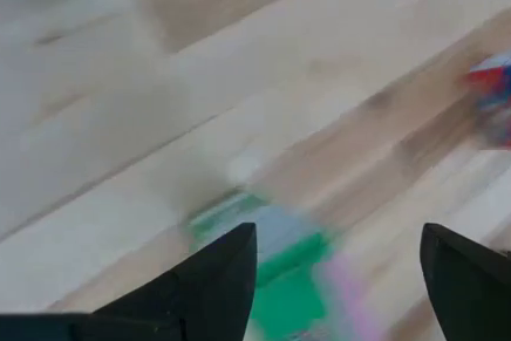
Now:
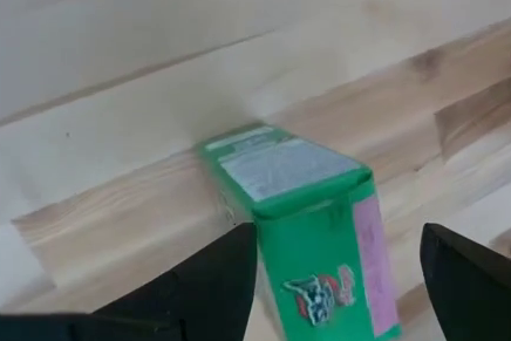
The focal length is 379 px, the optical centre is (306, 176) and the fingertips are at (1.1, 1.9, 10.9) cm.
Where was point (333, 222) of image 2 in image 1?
[305, 282]
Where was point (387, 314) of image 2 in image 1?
out of view
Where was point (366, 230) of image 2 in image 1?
[333, 284]
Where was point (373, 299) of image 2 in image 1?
out of view
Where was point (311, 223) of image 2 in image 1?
[287, 284]
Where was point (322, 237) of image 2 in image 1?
[297, 296]
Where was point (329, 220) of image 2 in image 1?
[302, 280]
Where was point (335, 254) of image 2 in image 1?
[308, 311]
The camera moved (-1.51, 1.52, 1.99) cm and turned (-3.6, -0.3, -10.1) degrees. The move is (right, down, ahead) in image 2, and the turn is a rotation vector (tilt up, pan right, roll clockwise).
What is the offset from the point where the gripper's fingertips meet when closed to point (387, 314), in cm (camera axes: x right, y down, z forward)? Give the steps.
Same point in image 1: out of view, so can't triangulate
Depth ≈ 13.7 cm
Right of the camera = (x − centre x) × depth ÷ focal length = (387 − 306) × 13.7 ÷ 379 = 2.9 cm
Down from the camera = (y − centre y) × depth ÷ focal length = (314 − 176) × 13.7 ÷ 379 = 5.0 cm
From the fingertips = (right, down, depth) − fingertips = (2.9, 5.0, 13.7) − (1.1, 1.9, 10.9) = (1.8, 3.1, 2.8) cm
Is that point where the fingertips would close? no
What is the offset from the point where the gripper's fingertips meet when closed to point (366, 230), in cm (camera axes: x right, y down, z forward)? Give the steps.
Same point in image 1: (333, 284)
Lens distortion: small
Without the rotation = (333, 284) rotated by (3.6, 0.3, 10.1) degrees = (318, 262)
Disparity in x = 318 − 366 = -48 px
Pixels from centre = 318 − 306 = 12 px
Depth = (focal length × move right − pixels from centre × move ahead) ÷ disparity = (379 × (-1.51) − 12 × 1.99) ÷ (-48) = (-572.29 − 23.88) ÷ (-48) = -596.17 ÷ (-48) = 12.4 cm
Right of the camera = (x − centre x) × depth ÷ focal length = (366 − 306) × 12.4 ÷ 379 = 2.0 cm
Down from the camera = (y − centre y) × depth ÷ focal length = (230 − 176) × 12.4 ÷ 379 = 1.8 cm
From the fingertips = (right, down, depth) − fingertips = (2.0, 1.8, 12.4) − (1.1, 1.9, 10.9) = (0.9, -0.1, 1.5) cm
Is that point where the fingertips would close? maybe
